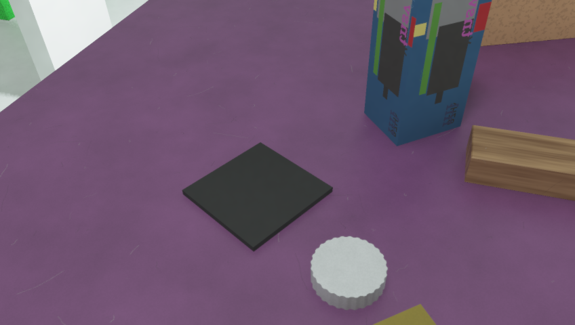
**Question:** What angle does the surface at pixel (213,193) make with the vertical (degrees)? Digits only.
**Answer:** 90

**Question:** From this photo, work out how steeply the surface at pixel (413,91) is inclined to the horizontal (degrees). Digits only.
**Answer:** 90

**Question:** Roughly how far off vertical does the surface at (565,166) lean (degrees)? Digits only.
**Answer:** 90

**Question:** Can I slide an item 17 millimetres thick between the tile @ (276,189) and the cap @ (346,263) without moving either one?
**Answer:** Yes

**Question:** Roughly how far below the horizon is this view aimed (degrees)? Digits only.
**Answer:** 40

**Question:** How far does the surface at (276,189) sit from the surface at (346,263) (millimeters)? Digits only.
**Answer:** 79

